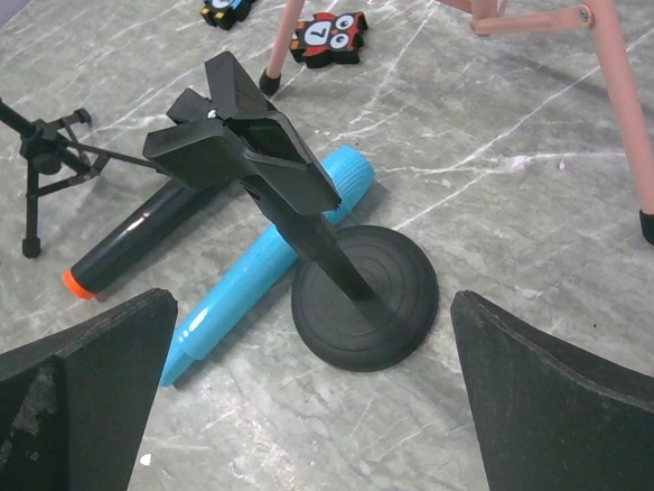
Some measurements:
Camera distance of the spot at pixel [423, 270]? 34.7 centimetres
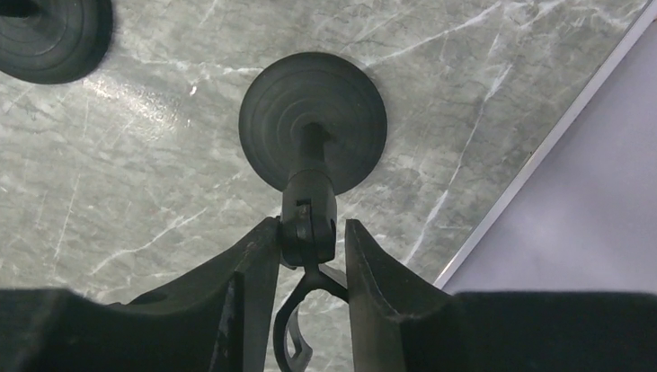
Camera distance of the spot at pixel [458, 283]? 35.0 centimetres
